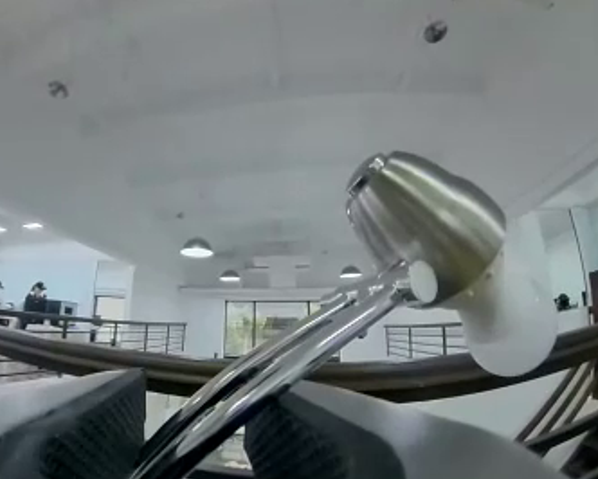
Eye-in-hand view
How far is point 168,193 away from point 352,117 in feet? Digits only.
Answer: 11.4
Point 388,121 is how far from the camera in feet? Digits only.
Answer: 12.8
Report the depth difference of point 168,193 with respect to point 87,170. I need it in feet. Digits only.
Answer: 4.3
Estimate the real-world distance between point 87,170 and point 143,110. I need it in feet. Digits only.
Answer: 5.4
What's the spatial distance between point 190,206 and point 40,125 in feet? Digits only.
Answer: 10.6
Which one is closer to the lens, point 143,110 or point 352,117, in this image?
Answer: point 143,110
Compare the depth of point 190,206 and point 40,125. Which is farther?
Answer: point 190,206
